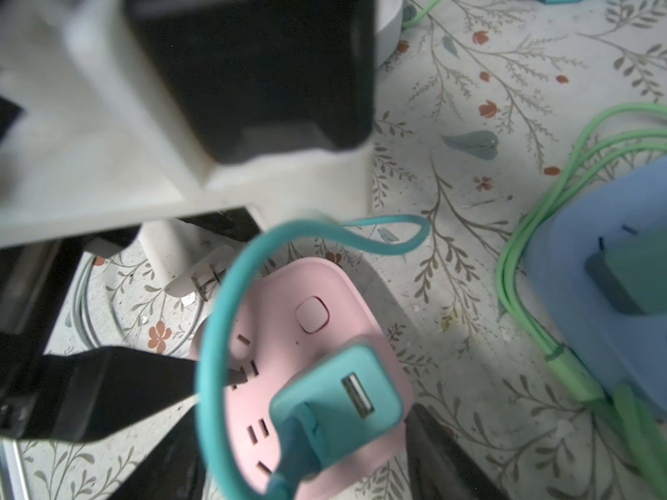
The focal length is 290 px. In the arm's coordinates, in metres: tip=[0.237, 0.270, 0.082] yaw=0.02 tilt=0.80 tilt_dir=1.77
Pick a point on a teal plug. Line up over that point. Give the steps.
Teal plug: pixel (335, 395)
Spot straight below the gripper: (305, 419)
Error right in the picture ≈ 0.010 m
Error up in the picture ≈ 0.007 m
Picture right, in the arm's axes = (cos(yaw), sin(yaw)) = (cos(0.02), sin(0.02)) = (1.000, 0.020)
Picture up, in the arm's axes = (-sin(yaw), cos(yaw)) = (-0.020, 1.000)
Move = error right * picture right + error up * picture up = 0.010 * (1.000, 0.020) + 0.007 * (-0.020, 1.000) = (0.010, 0.007) m
Goal = tip + move = (0.237, 0.270) + (0.010, 0.007) = (0.247, 0.277) m
Distance to move = sqrt(0.010^2 + 0.007^2) = 0.012 m
Lined up before moving (within 0.02 m)? 0.012 < 0.02, so yes
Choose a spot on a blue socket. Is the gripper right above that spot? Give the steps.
Blue socket: pixel (627, 315)
Spot straight below the gripper: (305, 419)
Error right in the picture ≈ 0.128 m
Error up in the picture ≈ 0.032 m
Picture right, in the arm's axes = (cos(yaw), sin(yaw)) = (cos(0.02), sin(0.02)) = (1.000, 0.020)
Picture up, in the arm's axes = (-sin(yaw), cos(yaw)) = (-0.020, 1.000)
Move = error right * picture right + error up * picture up = 0.128 * (1.000, 0.020) + 0.032 * (-0.020, 1.000) = (0.127, 0.035) m
Goal = tip + move = (0.237, 0.270) + (0.127, 0.035) = (0.364, 0.305) m
Distance to move = sqrt(0.127^2 + 0.035^2) = 0.132 m
Lined up (within 0.02 m)? 0.132 >= 0.02, so no
